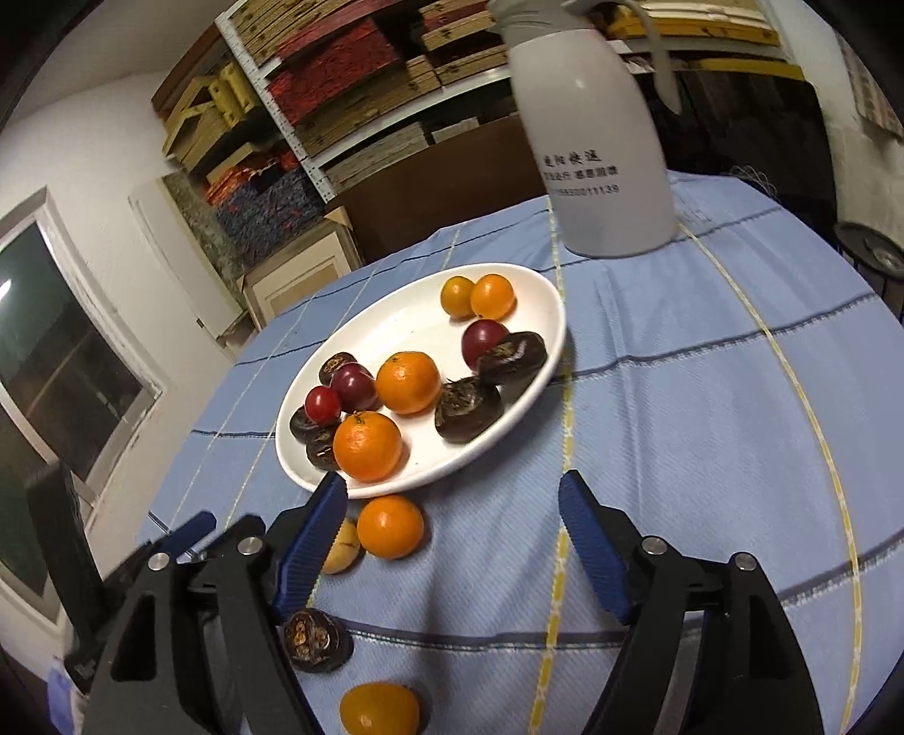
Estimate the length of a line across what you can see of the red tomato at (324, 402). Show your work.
Physical size ≈ 2.8 cm
Edge pixels: (314, 423), (331, 389)
Apparent size = √((331 - 314)² + (423 - 389)²) = 38 px
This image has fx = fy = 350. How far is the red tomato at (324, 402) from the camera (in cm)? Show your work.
Distance from the camera = focal length × physical size / apparent size = 350 × 2.8 / 38 = 25.8 cm
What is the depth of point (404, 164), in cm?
98.0
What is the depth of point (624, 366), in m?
0.210
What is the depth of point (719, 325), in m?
0.193
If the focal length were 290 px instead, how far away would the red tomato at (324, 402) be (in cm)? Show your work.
Distance from the camera = focal length × physical size / apparent size = 290 × 2.8 / 38 = 21.4 cm
